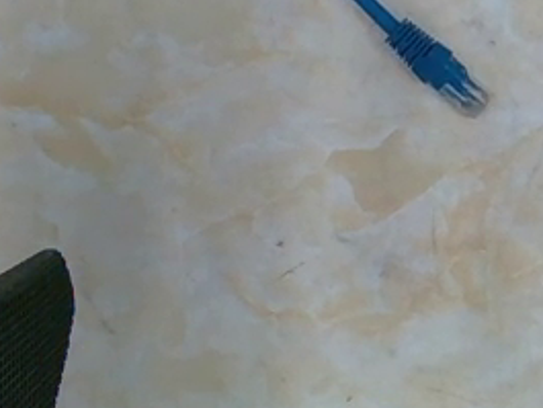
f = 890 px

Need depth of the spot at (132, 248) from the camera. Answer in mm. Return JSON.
{"answer_mm": 322}
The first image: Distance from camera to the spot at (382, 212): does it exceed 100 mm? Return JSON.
{"answer": true}
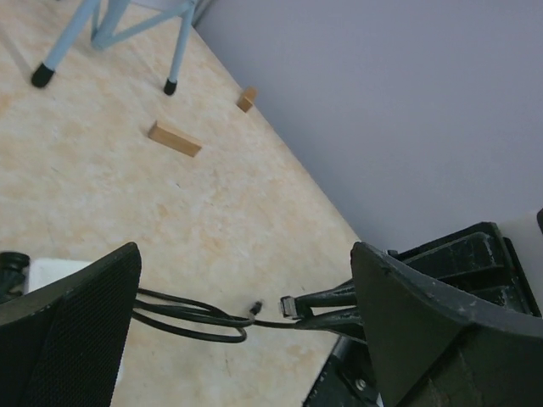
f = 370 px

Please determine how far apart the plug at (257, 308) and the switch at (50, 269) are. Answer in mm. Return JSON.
{"answer_mm": 244}
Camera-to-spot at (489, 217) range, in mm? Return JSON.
{"answer_mm": 732}
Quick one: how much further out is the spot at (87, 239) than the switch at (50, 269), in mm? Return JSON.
{"answer_mm": 64}
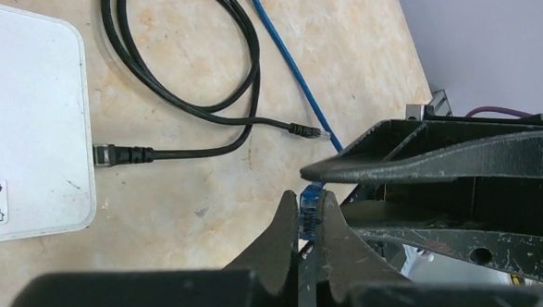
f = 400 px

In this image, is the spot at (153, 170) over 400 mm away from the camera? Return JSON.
{"answer": false}
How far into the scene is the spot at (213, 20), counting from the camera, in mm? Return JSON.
{"answer_mm": 318}
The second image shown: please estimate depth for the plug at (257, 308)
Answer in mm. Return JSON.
{"answer_mm": 450}
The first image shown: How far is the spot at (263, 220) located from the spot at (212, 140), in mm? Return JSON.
{"answer_mm": 35}
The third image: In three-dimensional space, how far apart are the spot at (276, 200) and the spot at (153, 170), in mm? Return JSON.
{"answer_mm": 111}
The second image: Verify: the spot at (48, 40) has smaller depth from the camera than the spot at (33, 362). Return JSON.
{"answer": false}
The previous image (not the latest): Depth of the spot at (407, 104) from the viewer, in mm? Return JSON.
{"answer_mm": 744}
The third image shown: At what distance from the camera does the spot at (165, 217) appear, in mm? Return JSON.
{"answer_mm": 251}
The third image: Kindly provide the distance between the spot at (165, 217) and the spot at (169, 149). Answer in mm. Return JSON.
{"answer_mm": 44}
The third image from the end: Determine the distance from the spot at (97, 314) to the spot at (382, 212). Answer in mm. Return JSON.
{"answer_mm": 108}
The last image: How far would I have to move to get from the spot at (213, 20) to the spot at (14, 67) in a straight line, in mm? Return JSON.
{"answer_mm": 163}
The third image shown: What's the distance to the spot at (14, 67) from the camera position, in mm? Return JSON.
{"answer_mm": 185}
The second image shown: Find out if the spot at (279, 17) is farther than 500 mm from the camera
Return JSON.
{"answer": true}
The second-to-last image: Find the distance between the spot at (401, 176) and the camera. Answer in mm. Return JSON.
{"answer_mm": 783}
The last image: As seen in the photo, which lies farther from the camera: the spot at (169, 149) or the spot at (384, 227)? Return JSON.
{"answer": "spot at (169, 149)"}
